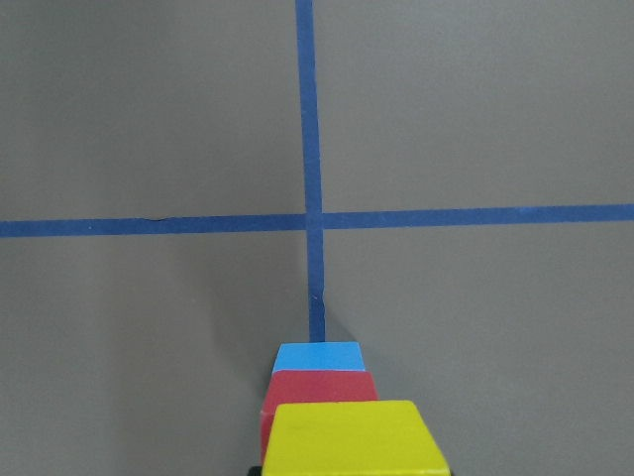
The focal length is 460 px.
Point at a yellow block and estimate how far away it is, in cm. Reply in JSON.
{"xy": [351, 438], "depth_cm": 14.4}
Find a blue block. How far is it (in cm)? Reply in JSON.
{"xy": [347, 359], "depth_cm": 25.0}
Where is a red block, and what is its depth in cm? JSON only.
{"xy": [291, 386], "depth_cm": 21.6}
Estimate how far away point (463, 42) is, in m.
0.268
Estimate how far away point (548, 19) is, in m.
0.266
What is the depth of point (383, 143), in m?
0.274
